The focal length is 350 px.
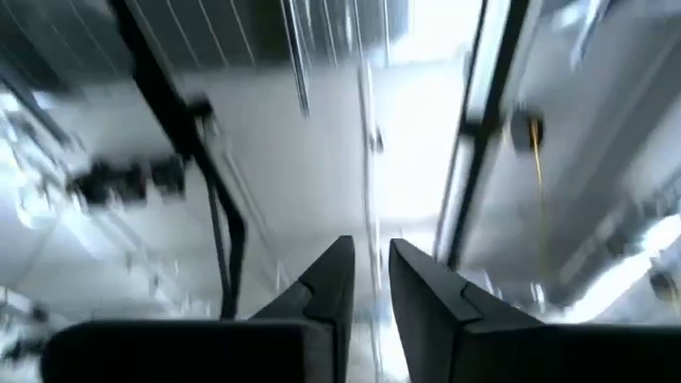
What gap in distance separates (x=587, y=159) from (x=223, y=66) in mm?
2052

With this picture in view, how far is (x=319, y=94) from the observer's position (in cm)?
144.0

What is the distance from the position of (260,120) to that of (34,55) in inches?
30.86

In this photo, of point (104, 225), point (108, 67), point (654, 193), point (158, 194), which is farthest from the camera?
point (654, 193)

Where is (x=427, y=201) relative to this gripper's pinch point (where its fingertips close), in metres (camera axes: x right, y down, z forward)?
(0.496, 0.033, 1.909)

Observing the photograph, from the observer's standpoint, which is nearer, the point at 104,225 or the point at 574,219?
the point at 104,225

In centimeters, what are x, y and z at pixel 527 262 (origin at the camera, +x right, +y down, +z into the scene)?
(146.7, 54.5, 269.5)

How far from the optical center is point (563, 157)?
6.560 feet

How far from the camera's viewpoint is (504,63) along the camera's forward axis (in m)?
1.372

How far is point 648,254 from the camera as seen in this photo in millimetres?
2343

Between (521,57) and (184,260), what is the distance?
2.135 m

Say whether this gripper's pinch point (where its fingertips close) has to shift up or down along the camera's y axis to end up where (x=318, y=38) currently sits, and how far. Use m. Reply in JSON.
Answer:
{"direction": "up", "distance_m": 0.572}

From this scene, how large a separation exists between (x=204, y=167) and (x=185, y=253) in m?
1.625

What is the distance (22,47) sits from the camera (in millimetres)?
1126

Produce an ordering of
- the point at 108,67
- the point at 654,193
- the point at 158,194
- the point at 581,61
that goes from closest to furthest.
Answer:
the point at 108,67, the point at 581,61, the point at 158,194, the point at 654,193

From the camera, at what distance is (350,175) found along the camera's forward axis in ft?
5.998

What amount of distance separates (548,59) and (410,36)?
28.84 inches

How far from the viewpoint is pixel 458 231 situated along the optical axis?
2.114 metres

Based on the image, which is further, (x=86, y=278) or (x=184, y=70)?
(x=86, y=278)

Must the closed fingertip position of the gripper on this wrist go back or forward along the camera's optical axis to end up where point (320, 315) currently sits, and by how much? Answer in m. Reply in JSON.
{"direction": "back", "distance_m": 0.049}

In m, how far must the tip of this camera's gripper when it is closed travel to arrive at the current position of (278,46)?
1.216

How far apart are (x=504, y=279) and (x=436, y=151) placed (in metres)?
1.678

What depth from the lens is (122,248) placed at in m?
2.111

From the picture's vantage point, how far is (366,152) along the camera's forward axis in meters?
1.724

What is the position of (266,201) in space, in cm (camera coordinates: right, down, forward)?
(-41.2, 4.9, 192.6)

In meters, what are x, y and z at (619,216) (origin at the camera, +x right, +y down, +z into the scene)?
(1.932, 0.164, 2.361)

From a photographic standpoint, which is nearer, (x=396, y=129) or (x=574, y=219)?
(x=396, y=129)
